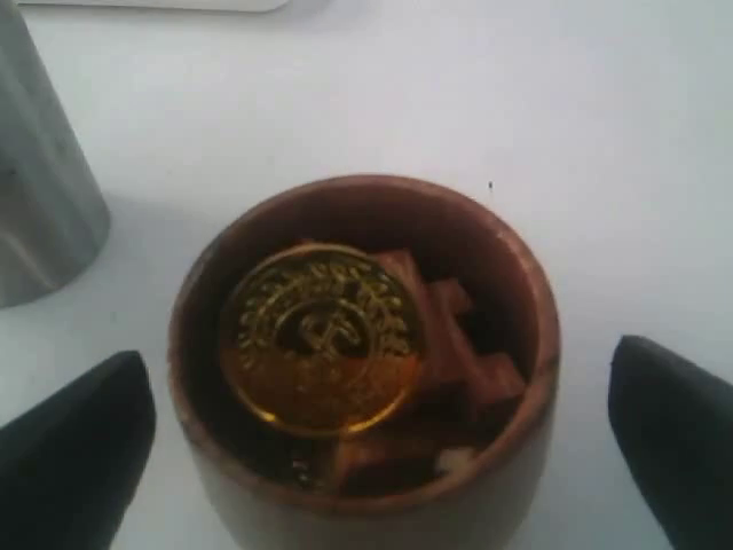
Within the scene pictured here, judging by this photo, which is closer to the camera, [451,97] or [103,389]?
[103,389]

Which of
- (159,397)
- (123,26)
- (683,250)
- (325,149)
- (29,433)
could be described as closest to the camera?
(29,433)

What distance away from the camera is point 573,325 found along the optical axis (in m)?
0.178

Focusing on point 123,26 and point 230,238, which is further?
point 123,26

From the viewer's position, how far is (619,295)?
18.5 centimetres

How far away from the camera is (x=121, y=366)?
9.8 cm

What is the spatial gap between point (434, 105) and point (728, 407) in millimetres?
197

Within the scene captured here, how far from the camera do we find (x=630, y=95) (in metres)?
0.254

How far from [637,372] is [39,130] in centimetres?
16.9

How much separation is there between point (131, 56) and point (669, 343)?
27.6 cm

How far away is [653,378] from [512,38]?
0.774 ft

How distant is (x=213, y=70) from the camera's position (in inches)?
11.11

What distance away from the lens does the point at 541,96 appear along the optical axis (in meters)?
0.256

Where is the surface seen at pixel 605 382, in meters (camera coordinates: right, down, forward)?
(0.043, 0.024, 0.103)

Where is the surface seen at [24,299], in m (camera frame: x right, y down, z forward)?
(-0.114, 0.016, 0.192)

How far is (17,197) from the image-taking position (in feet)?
0.554

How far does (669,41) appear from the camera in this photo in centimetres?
28.0
